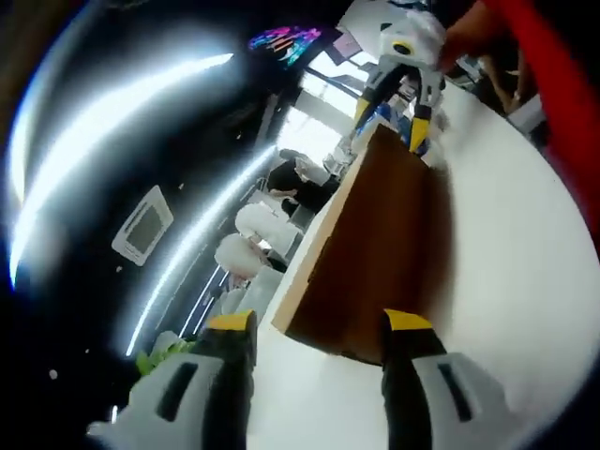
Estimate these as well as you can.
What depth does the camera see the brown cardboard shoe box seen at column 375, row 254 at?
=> approximately 0.157 m
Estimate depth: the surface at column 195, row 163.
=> approximately 2.585 m
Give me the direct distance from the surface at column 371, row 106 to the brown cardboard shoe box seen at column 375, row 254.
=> approximately 0.203 m
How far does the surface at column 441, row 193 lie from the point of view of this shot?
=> approximately 0.216 m
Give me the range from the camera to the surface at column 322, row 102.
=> approximately 4.132 m
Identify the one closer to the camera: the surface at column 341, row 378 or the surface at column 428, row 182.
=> the surface at column 341, row 378
